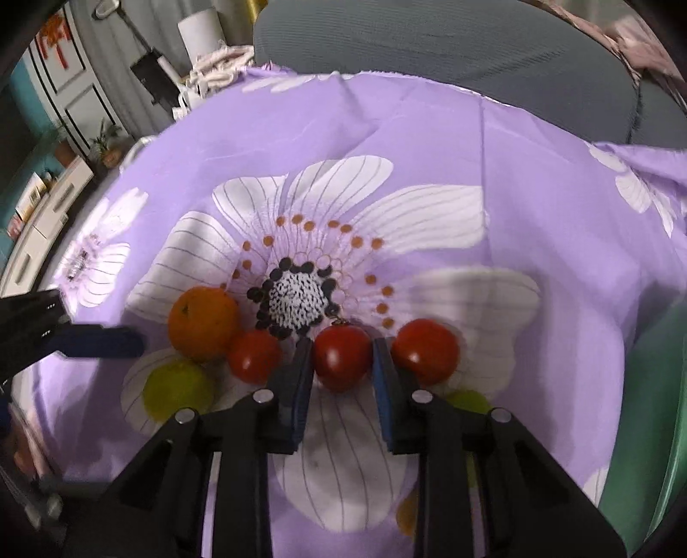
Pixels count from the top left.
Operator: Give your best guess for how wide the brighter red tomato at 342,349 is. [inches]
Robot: about 1.1 inches
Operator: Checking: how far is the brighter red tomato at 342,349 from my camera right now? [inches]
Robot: about 4.2 inches
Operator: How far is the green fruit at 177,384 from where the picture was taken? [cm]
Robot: about 10.3 centimetres
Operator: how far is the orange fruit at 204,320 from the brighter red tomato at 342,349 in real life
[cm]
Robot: about 7.0 centimetres
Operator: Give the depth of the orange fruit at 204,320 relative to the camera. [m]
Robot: about 0.116 metres
